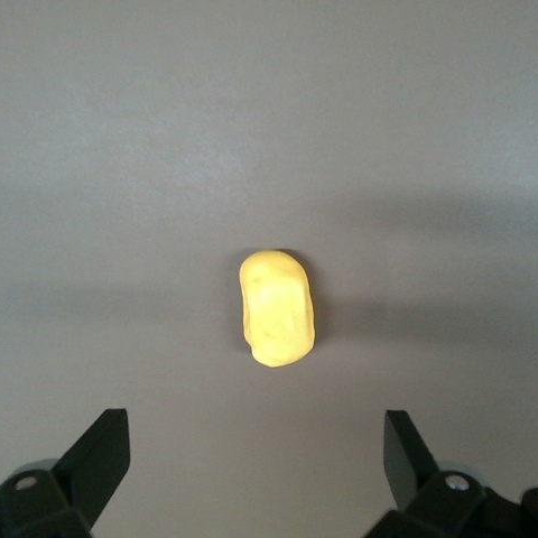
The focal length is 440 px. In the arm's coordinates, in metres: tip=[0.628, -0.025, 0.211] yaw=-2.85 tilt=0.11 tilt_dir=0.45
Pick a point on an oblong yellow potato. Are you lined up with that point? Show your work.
Oblong yellow potato: at (279, 333)
Going straight down, the gripper lands at: (294, 337)
Offset right in the picture ≈ -0.011 m
Offset up in the picture ≈ 0.003 m
Picture right, in the arm's axes = (cos(yaw), sin(yaw)) = (cos(-2.85), sin(-2.85)) = (-0.958, -0.287)
Picture up, in the arm's axes = (-sin(yaw), cos(yaw)) = (0.287, -0.958)
Move = offset right · picture right + offset up · picture up = -0.011 · (-0.958, -0.287) + 0.003 · (0.287, -0.958) = (0.011, 0.000) m
Target = tip + move = (0.628, -0.025) + (0.011, 0.000) = (0.639, -0.025) m
Length of the move = √(0.011² + 0.000²) = 0.011 m
Lined up (within 0.02 m)? 0.011 < 0.02, so yes
